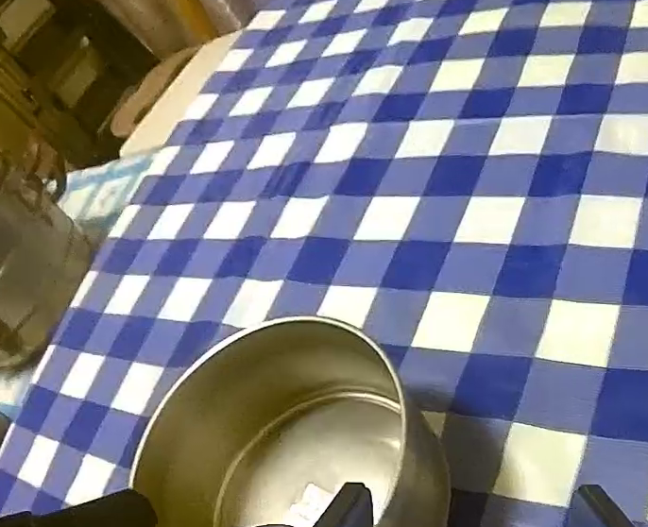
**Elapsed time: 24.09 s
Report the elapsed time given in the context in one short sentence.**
The elapsed time is 24.09 s.

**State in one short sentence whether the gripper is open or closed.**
The gripper appears to be open.

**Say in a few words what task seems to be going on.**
Handling a container on a table

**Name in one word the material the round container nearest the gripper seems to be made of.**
Metal

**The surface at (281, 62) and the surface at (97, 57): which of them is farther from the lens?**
surface at (97, 57)

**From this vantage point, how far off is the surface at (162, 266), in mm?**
417

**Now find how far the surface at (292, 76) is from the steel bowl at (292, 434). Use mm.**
291

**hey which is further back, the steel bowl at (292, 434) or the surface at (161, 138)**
surface at (161, 138)

